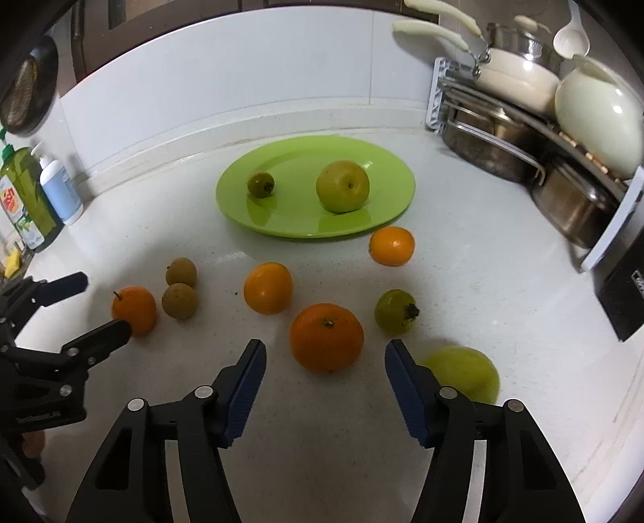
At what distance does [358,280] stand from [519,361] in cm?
14.7

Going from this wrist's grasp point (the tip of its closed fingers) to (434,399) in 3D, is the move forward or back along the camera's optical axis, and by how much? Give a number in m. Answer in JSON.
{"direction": "back", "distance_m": 0.058}

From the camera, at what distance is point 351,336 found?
0.13 meters

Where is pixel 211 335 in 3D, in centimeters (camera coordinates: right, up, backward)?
(-8.2, -4.2, -16.1)

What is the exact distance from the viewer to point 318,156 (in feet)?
1.01

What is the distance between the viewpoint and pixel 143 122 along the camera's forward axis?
28.4 centimetres

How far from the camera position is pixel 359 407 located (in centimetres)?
13.2

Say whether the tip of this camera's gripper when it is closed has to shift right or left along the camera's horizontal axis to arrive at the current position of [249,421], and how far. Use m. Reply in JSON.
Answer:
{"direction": "left", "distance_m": 0.047}

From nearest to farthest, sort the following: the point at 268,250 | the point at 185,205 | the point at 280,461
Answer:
1. the point at 280,461
2. the point at 268,250
3. the point at 185,205

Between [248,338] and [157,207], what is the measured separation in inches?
9.45

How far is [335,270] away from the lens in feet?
0.64

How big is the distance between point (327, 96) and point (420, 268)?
1.176 feet

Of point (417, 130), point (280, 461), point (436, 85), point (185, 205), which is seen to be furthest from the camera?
point (417, 130)

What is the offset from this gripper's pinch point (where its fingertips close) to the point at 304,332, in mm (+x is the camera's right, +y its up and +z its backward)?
(-12, 7, -1)

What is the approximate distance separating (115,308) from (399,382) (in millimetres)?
192

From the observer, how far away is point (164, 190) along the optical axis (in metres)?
0.29

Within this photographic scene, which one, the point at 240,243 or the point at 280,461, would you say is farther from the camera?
the point at 240,243

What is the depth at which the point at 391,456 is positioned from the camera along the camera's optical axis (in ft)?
0.37

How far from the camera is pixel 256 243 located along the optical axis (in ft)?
0.71

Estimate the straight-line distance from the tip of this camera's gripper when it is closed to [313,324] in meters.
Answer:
0.01

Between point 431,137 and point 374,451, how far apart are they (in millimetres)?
498

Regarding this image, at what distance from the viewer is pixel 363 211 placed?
21.8cm

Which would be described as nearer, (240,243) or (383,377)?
(383,377)

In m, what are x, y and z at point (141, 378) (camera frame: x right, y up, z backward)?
(-0.137, -0.076, -0.136)

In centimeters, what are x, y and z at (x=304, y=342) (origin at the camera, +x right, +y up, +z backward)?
(-1.1, -3.5, -12.9)

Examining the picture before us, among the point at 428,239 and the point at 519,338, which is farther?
the point at 428,239

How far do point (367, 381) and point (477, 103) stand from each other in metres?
0.40
